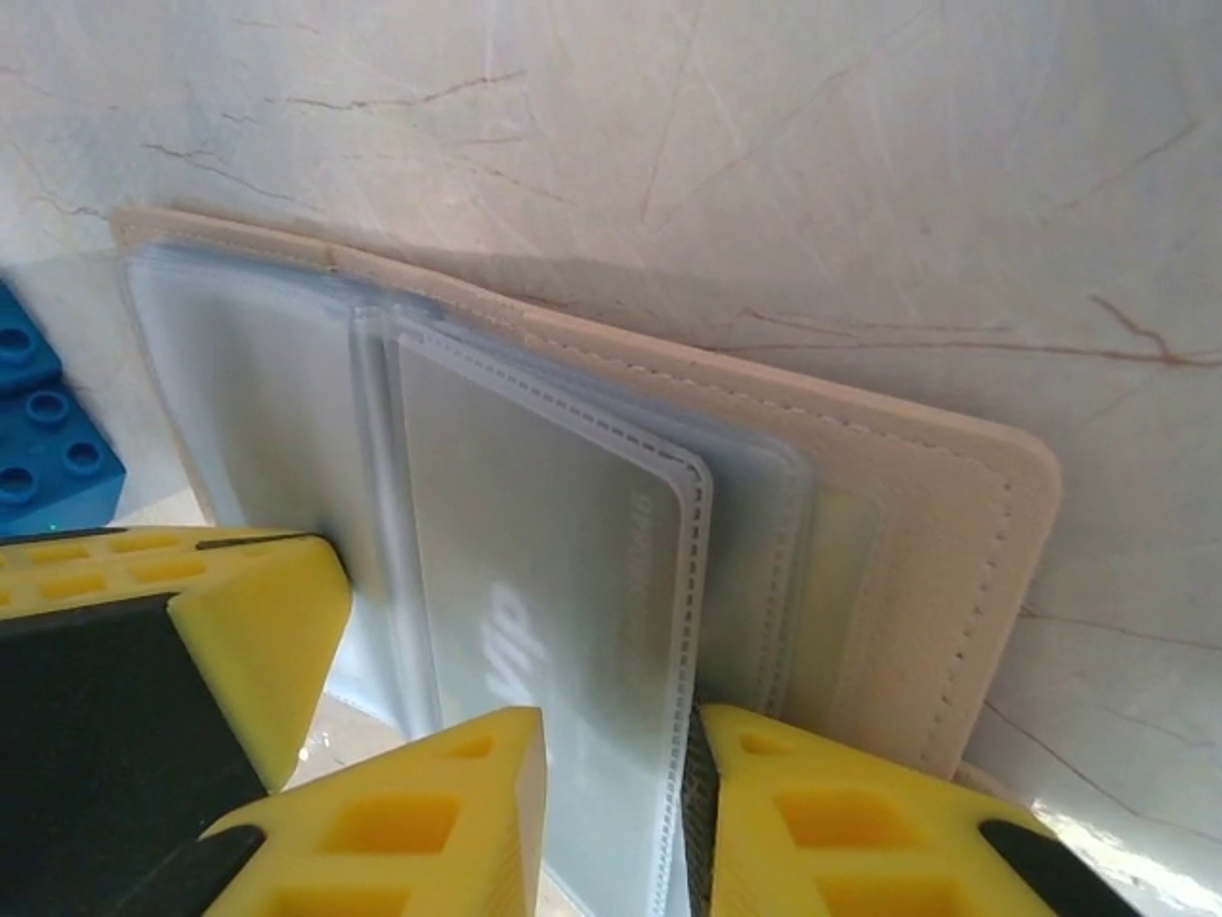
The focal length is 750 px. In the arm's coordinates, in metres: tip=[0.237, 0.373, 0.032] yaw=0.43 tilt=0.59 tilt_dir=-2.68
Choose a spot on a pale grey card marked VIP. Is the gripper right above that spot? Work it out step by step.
Pale grey card marked VIP: pixel (535, 612)
Where the gripper would land: (657, 692)
Offset right in the image ≈ -0.022 m
Offset up in the image ≈ 0.003 m
Image right, in the arm's axes = (cos(yaw), sin(yaw)) = (cos(0.43), sin(0.43)) = (0.909, 0.417)
Image up, in the arm's axes = (-sin(yaw), cos(yaw)) = (-0.417, 0.909)
Move = offset right × image right + offset up × image up = -0.022 × (0.909, 0.417) + 0.003 × (-0.417, 0.909) = (-0.021, -0.006) m
New position = tip + move = (0.237, 0.373) + (-0.021, -0.006) = (0.216, 0.367) m
Length of the move = √((-0.021)² + (-0.006)²) = 0.022 m
Lined up (within 0.02 m)? 0.022 ≥ 0.02, so no
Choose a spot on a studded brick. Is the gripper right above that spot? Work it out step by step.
Studded brick: pixel (48, 430)
Where the gripper would land: (657, 692)
Offset right in the image ≈ -0.187 m
Offset up in the image ≈ -0.008 m (as if seen from straight overhead; perspective puts the point's pixel above the landing spot)
Image right, in the arm's axes = (cos(yaw), sin(yaw)) = (cos(0.43), sin(0.43)) = (0.909, 0.417)
Image up, in the arm's axes = (-sin(yaw), cos(yaw)) = (-0.417, 0.909)
Move = offset right × image right + offset up × image up = -0.187 × (0.909, 0.417) + (-0.008) × (-0.417, 0.909) = (-0.167, -0.085) m
New position = tip + move = (0.237, 0.373) + (-0.167, -0.085) = (0.070, 0.288) m
Length of the move = √((-0.167)² + (-0.085)²) = 0.187 m
Lined up (within 0.02 m)? 0.187 ≥ 0.02, so no
